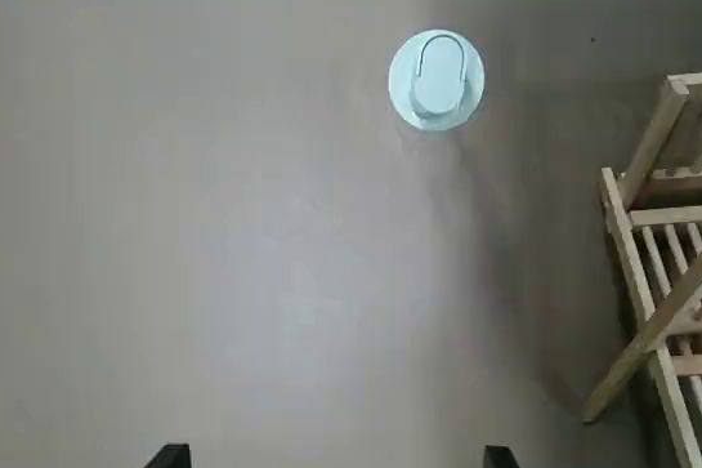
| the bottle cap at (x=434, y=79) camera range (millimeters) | 293 |
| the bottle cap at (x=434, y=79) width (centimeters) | 6.1 |
